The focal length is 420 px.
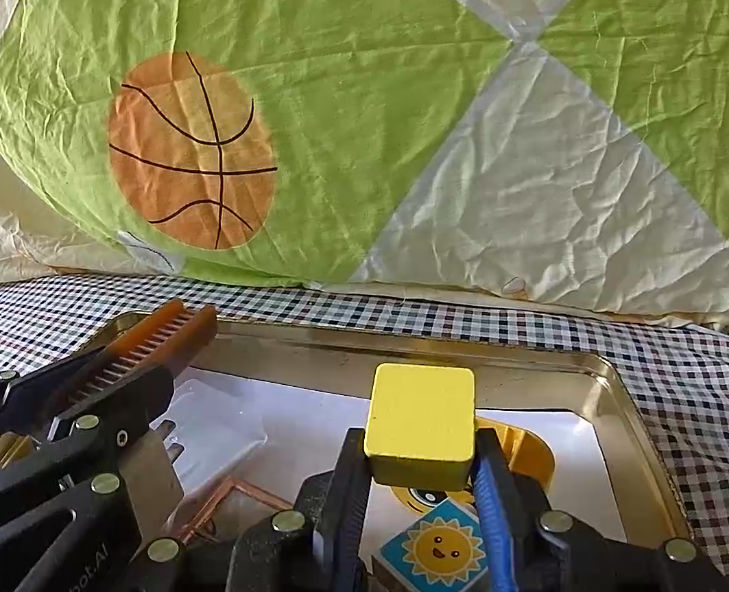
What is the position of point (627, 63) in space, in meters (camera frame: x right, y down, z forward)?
(0.175, -0.169, 0.219)

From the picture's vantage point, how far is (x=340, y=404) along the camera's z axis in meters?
0.227

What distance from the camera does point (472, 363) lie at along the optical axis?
21.0 centimetres

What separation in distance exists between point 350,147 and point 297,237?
0.077 m

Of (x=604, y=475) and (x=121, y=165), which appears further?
(x=121, y=165)

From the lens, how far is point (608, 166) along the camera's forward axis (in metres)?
0.254

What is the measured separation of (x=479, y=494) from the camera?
3.56 inches

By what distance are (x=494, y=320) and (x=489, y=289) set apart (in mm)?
25

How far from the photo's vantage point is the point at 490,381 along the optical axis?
0.213 meters

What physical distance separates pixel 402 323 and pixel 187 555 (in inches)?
10.23

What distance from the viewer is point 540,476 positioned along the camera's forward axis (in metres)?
0.142

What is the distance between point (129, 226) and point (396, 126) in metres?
0.238

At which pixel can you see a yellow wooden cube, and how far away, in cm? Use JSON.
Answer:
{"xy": [422, 433], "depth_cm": 10.5}

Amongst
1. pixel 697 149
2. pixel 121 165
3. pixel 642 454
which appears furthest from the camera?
pixel 121 165

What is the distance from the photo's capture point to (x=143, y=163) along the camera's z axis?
0.965 feet

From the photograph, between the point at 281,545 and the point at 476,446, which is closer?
the point at 281,545

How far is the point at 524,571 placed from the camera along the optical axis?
6.0 centimetres

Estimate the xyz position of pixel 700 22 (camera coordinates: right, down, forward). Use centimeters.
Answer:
(23.7, -21.7, 18.8)
